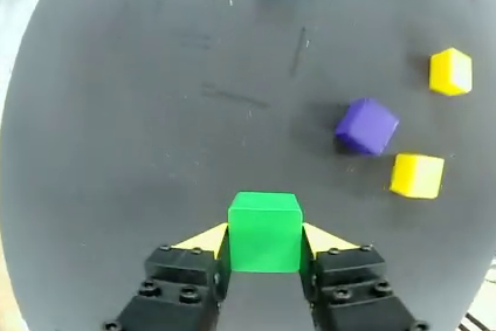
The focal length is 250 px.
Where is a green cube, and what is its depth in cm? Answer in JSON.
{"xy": [266, 221], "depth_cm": 9.8}
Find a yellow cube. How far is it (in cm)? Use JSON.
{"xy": [415, 174], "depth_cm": 15.6}
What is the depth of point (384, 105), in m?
0.186
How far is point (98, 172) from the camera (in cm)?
18.2
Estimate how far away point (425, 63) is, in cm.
18.7
